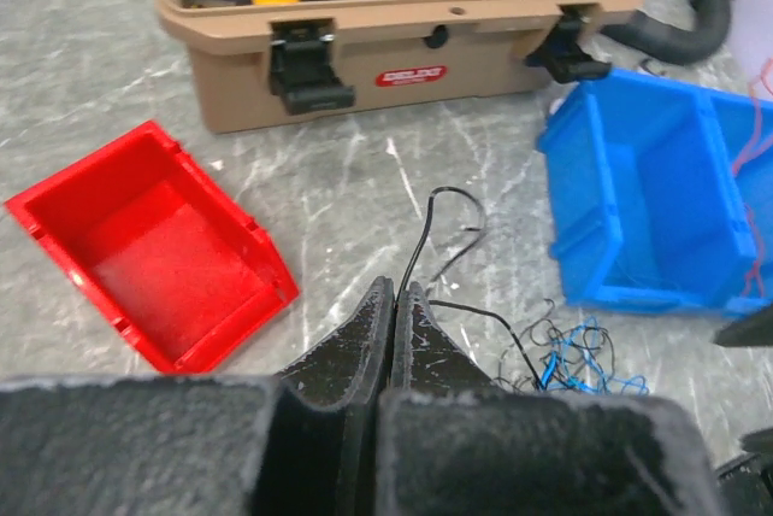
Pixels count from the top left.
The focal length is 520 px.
the red plastic tray @ (163,251) real-world length: 0.181 metres
required jaw opening for the red plastic tray @ (163,251): 0.118 metres
the black hose @ (677,46) camera distance: 0.725 metres
point-to-point distance the black hose @ (677,46)–the red plastic tray @ (163,251): 0.702 metres
